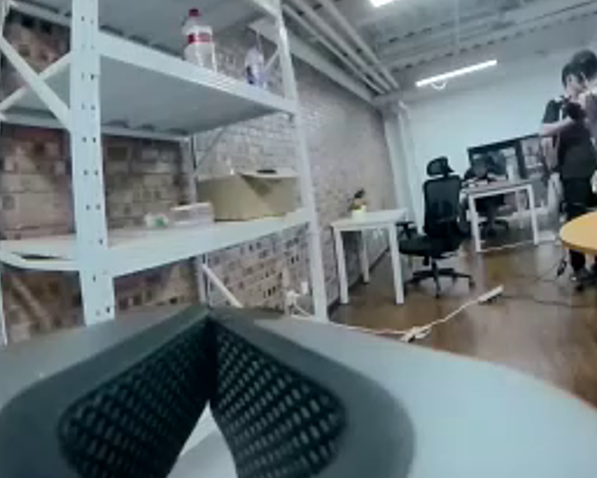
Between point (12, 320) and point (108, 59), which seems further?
point (12, 320)

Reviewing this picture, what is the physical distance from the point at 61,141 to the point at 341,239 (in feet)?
8.869

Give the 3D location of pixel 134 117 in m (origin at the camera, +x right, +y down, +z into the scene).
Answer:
(-0.587, -0.419, 1.119)

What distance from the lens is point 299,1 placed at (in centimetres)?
235.1

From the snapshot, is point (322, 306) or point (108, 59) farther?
point (322, 306)

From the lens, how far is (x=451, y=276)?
3.519 m

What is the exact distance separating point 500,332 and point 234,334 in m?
2.649

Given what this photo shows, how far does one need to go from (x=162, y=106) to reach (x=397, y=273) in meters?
2.676

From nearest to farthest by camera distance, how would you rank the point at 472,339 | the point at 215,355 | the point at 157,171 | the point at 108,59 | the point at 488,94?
the point at 215,355 < the point at 108,59 < the point at 157,171 < the point at 472,339 < the point at 488,94

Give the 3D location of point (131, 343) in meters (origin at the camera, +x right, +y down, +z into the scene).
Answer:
(-0.042, 0.030, 0.088)

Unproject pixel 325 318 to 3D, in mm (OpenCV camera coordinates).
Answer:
(107, 308, 1445)

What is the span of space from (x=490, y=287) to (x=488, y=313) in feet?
1.960

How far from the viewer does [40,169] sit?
0.976 meters

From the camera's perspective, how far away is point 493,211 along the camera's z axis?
16.357 feet

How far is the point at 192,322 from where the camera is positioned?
105mm

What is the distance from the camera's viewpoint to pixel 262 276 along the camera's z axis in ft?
7.368

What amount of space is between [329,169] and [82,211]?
124.40 inches

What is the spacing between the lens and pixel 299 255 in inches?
108.28

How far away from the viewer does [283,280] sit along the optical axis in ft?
8.186

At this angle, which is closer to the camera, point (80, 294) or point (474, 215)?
point (80, 294)

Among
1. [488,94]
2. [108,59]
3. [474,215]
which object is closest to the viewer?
[108,59]

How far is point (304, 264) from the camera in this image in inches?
110.24

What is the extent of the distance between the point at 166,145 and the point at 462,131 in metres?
5.353
